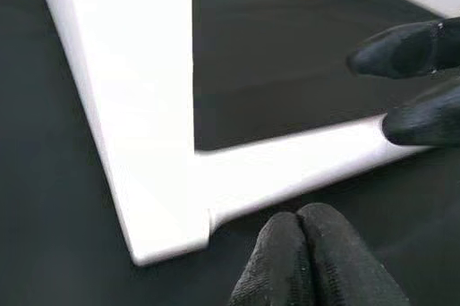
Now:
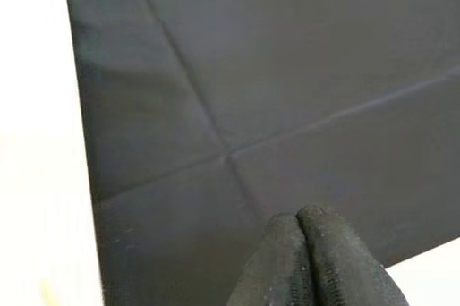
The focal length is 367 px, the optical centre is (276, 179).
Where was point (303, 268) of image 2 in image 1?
on the gripper
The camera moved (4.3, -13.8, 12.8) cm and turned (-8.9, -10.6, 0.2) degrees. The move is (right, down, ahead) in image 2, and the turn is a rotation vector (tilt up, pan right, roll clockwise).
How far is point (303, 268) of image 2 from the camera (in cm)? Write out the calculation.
Match in image 1: it moves with the camera, so can't triangulate
Estimated depth ≈ 7.0 cm
